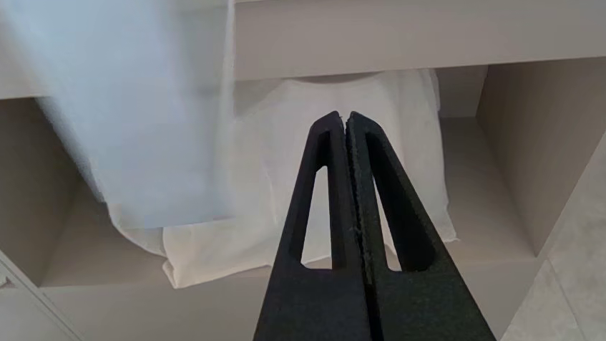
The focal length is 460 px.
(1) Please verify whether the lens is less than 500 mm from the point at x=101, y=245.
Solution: no
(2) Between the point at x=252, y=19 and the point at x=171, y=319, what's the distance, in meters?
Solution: 0.649 m
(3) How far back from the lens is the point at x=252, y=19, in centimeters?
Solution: 40.9 cm
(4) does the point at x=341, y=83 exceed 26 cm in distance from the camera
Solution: yes
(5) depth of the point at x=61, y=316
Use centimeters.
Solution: 85.4 cm
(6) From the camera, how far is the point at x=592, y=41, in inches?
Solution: 17.4 in
